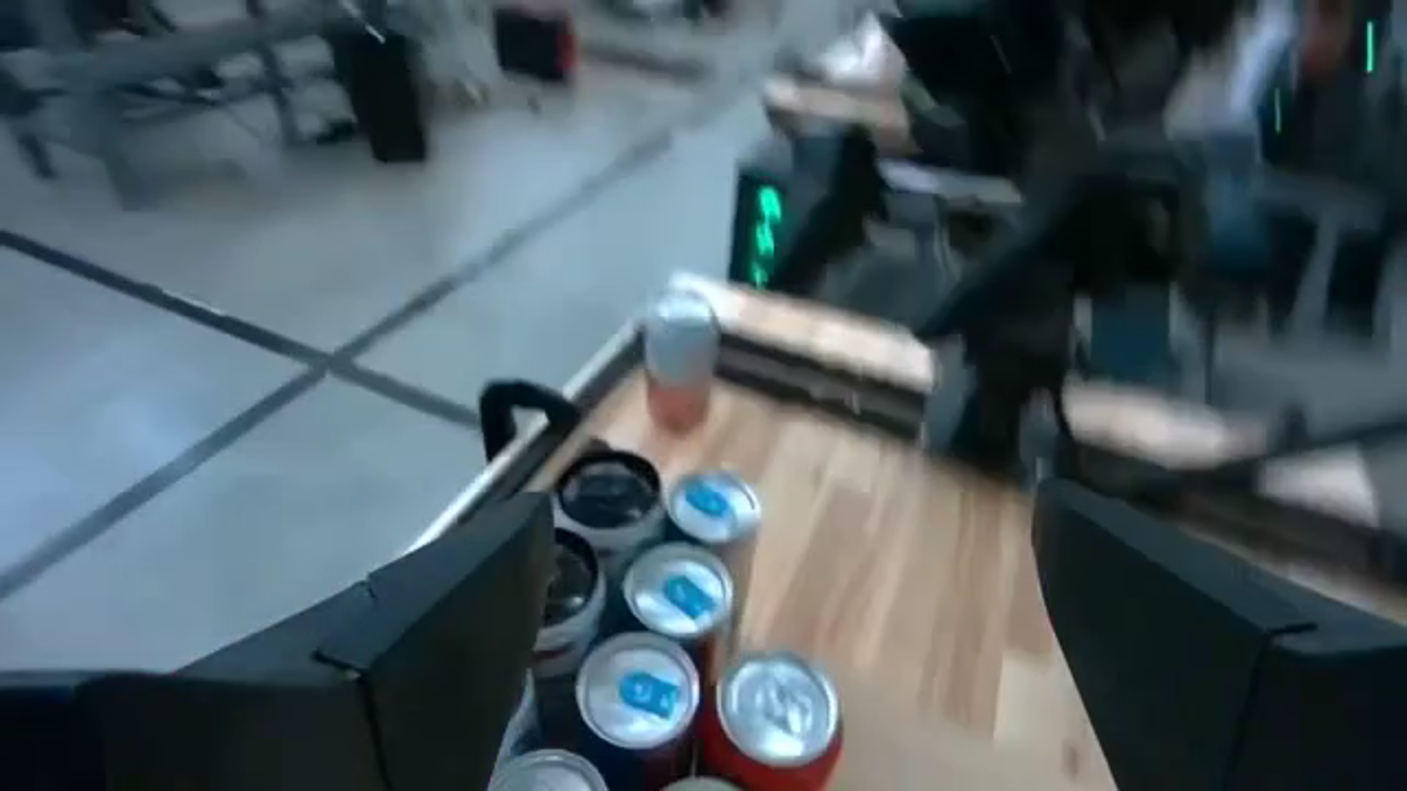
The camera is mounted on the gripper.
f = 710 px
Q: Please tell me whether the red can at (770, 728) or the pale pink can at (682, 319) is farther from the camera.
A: pale pink can
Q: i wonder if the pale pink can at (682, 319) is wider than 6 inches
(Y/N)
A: N
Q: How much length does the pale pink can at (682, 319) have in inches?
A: 5.5
